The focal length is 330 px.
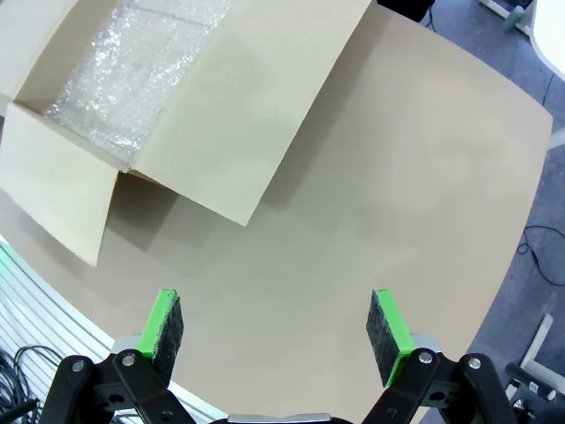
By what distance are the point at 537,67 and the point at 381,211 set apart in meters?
1.623

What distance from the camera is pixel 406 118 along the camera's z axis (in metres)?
0.392

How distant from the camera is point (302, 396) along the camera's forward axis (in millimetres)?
373

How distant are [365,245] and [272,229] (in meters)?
0.112

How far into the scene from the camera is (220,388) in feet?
1.250

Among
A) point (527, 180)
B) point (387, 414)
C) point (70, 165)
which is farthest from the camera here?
point (527, 180)

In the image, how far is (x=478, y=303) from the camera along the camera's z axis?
0.367 m

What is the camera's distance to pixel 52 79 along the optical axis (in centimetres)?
38.1

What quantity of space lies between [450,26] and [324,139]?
54.80 inches

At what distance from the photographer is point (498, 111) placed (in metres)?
0.384

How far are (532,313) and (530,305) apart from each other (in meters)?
0.044

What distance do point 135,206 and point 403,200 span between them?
0.339 m

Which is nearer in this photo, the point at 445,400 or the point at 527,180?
the point at 445,400

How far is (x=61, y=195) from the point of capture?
12.59 inches

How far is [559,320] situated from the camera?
1.131m

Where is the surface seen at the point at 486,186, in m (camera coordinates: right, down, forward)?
(0.266, -0.034, 0.378)

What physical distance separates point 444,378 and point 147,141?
1.044ft

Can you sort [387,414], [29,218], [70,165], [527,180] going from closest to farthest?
[387,414] < [70,165] < [527,180] < [29,218]

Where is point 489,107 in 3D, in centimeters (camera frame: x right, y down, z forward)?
(28.8, -14.6, 38.5)

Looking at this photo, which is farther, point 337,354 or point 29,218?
point 29,218

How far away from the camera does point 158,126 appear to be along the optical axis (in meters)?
0.312

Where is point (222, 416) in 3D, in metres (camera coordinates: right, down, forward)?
(-0.109, 0.372, 0.522)
